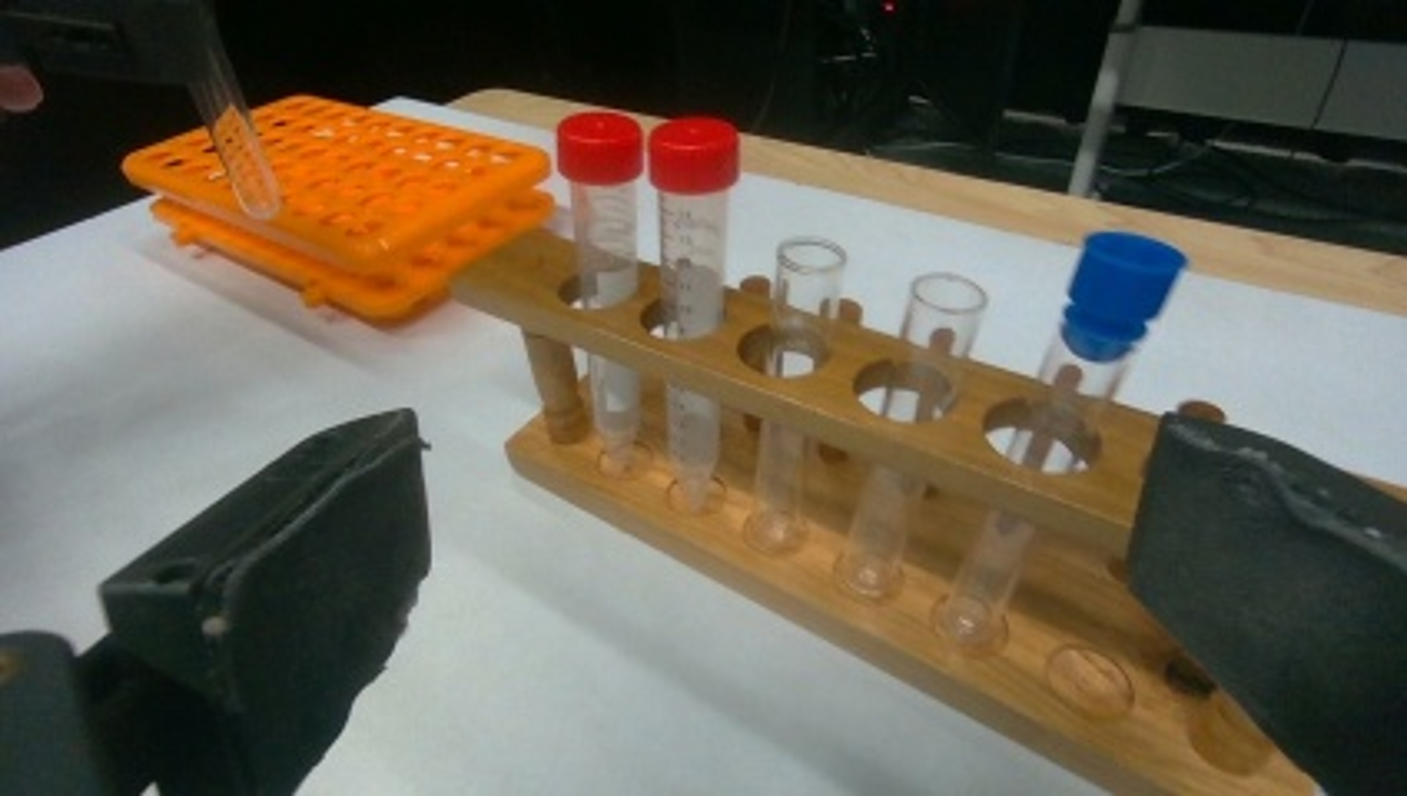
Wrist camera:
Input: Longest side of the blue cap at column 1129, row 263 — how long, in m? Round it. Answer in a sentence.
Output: At full length, the blue cap at column 1129, row 263 measures close to 0.02 m.
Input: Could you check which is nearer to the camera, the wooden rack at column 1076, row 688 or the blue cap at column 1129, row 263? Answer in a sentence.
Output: The wooden rack at column 1076, row 688 and the blue cap at column 1129, row 263 differ in depth, and the closer of them is the blue cap.
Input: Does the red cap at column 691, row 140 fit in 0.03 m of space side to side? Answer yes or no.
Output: Yes.
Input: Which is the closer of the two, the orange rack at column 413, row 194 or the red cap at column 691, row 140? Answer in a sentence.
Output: Of the orange rack at column 413, row 194 and the red cap at column 691, row 140, the one in front from the camera's view is the red cap.
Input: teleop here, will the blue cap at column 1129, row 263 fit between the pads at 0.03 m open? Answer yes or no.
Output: Yes.
